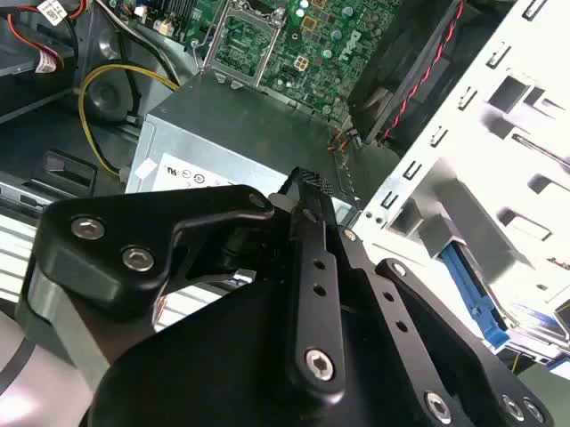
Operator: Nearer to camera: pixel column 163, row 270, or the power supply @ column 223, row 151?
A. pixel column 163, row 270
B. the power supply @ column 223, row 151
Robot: A.
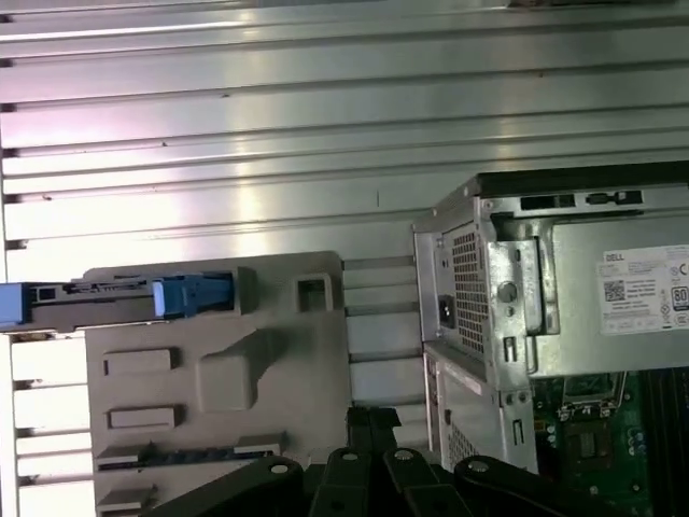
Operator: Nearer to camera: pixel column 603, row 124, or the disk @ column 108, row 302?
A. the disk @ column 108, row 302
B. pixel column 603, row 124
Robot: A.
